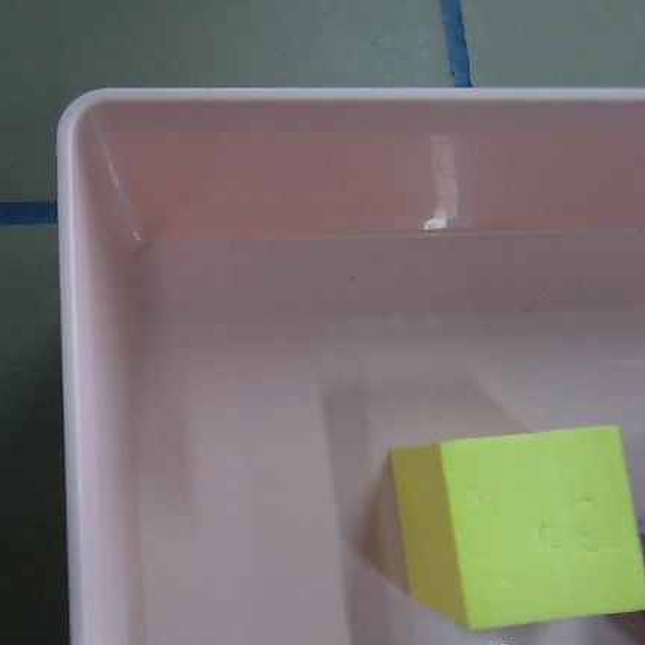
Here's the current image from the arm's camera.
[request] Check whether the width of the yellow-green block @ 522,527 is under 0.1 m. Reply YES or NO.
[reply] YES.
